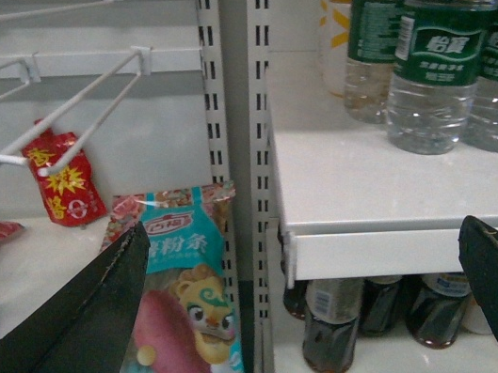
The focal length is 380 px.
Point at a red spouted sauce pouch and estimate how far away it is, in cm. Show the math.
Location: (73, 203)
Edge pixels: (40, 188), (90, 166)
Span in pixels = √((90 − 40)² + (188 − 166)²) = 55 px
Real span ≈ 8.6 cm
Distance from the camera = focal length × real span / span in pixels = 380 × 8.6 / 55 = 59.4 cm
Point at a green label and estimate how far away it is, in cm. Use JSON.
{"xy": [375, 16], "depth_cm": 32.4}
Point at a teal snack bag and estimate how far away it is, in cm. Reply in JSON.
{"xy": [184, 333], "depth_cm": 39.6}
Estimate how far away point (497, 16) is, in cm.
27.7
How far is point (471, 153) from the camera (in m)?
0.32
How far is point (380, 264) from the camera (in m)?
0.24
